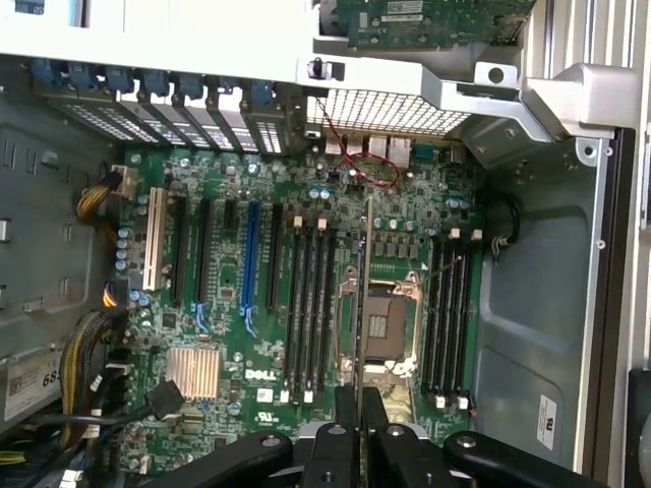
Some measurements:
In camera coordinates, the CPU socket at (392, 320) has a depth of three hundred fifty-eight millimetres.
As the crow flies, the CPU socket at (392, 320) to pixel (290, 179) is one hundred fifty-five millimetres.
Between pixel (249, 353) and pixel (624, 305), the object deeper in the scene is pixel (249, 353).
Pixel (290, 179) has a depth from the camera of three hundred fifty-four millimetres.
Looking through the camera, pixel (172, 256) is about three hundred forty-seven millimetres away.
